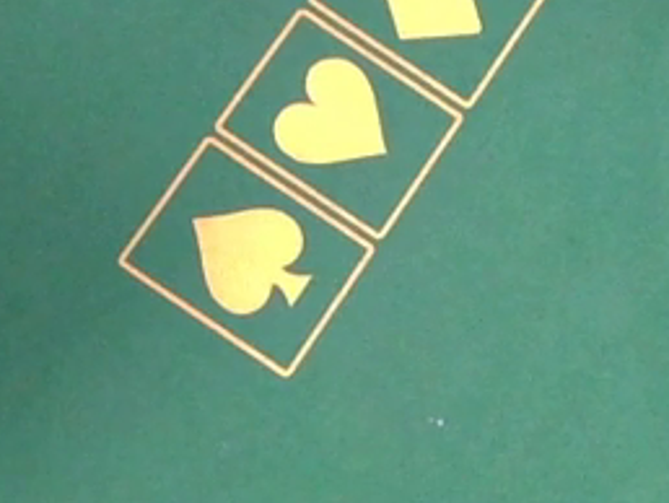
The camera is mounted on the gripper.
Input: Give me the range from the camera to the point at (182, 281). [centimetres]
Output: 27.6cm
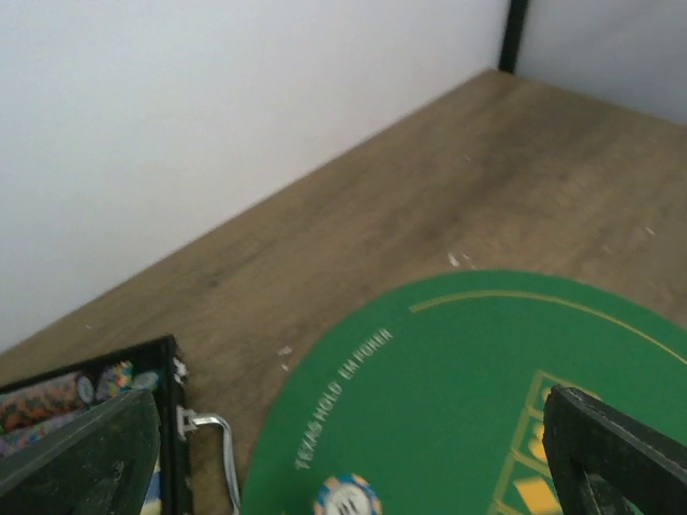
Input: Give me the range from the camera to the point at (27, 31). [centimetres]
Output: 35.7cm
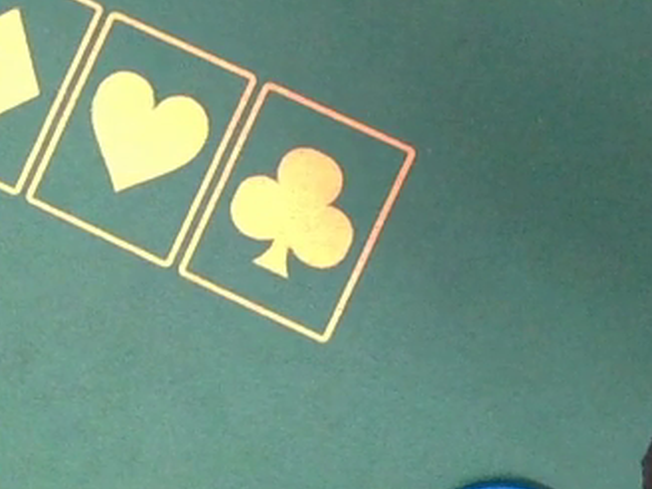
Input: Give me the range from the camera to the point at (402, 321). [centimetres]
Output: 20.5cm
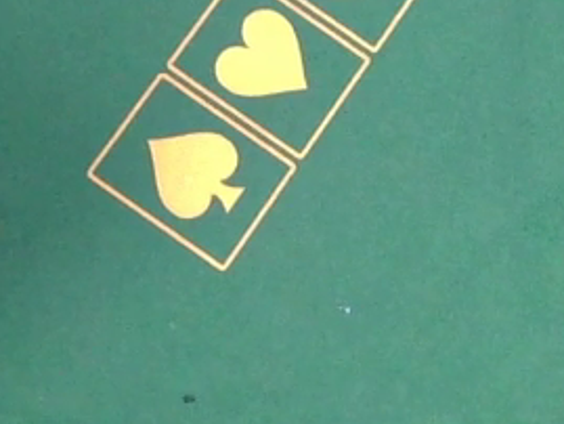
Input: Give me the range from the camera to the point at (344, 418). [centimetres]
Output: 27.3cm
